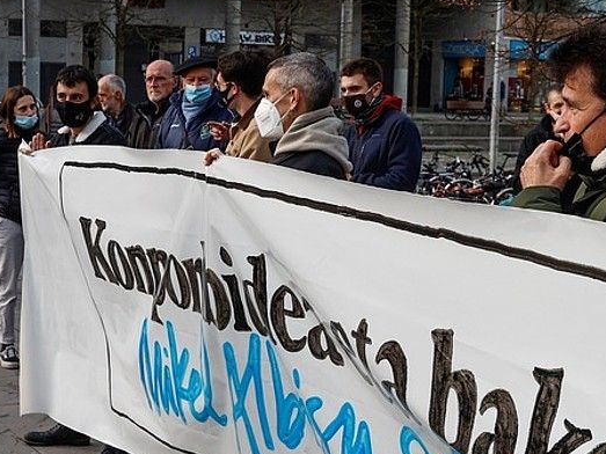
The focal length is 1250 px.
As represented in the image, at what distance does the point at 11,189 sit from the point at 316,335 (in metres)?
4.81

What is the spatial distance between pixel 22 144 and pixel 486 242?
484 centimetres

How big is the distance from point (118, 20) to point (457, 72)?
24.8m

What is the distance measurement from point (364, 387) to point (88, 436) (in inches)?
95.4

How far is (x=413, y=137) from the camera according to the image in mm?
6690

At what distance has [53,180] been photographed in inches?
224

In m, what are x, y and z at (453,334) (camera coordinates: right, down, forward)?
(0.36, 0.26, 3.04)

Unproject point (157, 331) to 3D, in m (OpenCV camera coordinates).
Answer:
(-0.57, 0.41, 4.82)

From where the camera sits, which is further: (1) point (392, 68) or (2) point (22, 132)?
(1) point (392, 68)

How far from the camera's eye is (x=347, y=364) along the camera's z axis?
354 cm

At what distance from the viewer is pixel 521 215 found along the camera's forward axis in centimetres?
287

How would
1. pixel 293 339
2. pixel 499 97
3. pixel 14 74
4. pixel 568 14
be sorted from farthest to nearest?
1. pixel 14 74
2. pixel 499 97
3. pixel 568 14
4. pixel 293 339

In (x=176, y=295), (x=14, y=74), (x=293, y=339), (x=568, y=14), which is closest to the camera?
(x=293, y=339)

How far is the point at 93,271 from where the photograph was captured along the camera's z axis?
5.34 meters

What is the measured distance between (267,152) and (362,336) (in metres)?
1.93

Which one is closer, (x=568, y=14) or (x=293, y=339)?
(x=293, y=339)

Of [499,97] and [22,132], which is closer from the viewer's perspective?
[22,132]

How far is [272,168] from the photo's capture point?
406cm

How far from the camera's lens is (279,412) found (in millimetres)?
3947

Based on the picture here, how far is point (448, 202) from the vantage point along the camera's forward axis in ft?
10.6

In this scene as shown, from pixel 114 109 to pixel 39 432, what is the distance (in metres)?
3.85

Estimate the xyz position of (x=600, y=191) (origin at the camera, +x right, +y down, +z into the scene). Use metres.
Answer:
(0.77, -0.09, 3.35)

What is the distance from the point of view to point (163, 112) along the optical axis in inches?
338
